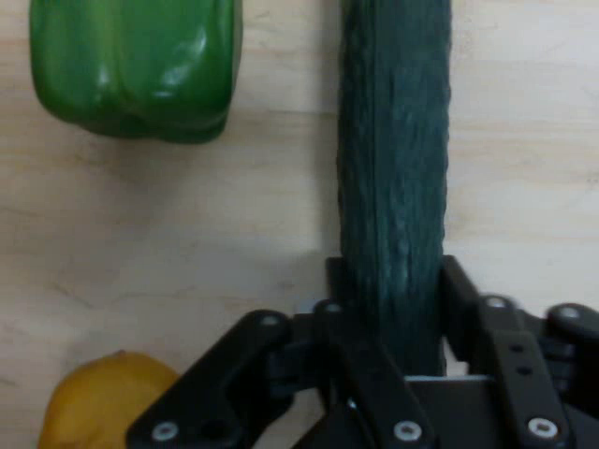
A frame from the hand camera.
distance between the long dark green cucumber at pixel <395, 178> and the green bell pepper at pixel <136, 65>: 8cm.
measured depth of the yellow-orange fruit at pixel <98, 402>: 15cm.
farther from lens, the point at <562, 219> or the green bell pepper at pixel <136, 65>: The point at <562, 219>.
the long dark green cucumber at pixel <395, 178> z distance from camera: 17cm.
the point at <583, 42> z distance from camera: 22cm.
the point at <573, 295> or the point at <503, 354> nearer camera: The point at <503, 354>.
